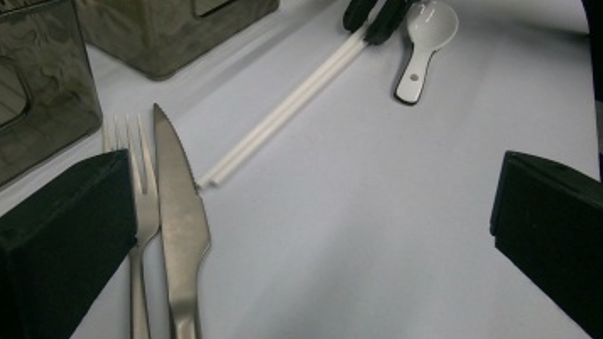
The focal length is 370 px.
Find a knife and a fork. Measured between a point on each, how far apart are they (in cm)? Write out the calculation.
Knife: pixel (184, 225), depth ~ 17.1 cm
Fork: pixel (144, 191), depth ~ 18.1 cm
Difference across the image ~ 2.7 cm
Depth difference = 18.1 - 17.1 = 1.0 cm
Total distance = sqrt(difference across the image**2 + depth difference**2) = sqrt(2.7**2 + 1.0**2) = 2.9 cm
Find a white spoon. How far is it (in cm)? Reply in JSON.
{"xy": [433, 22], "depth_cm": 30.8}
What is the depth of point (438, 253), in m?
0.18
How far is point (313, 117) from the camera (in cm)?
23.5
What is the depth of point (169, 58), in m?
0.23
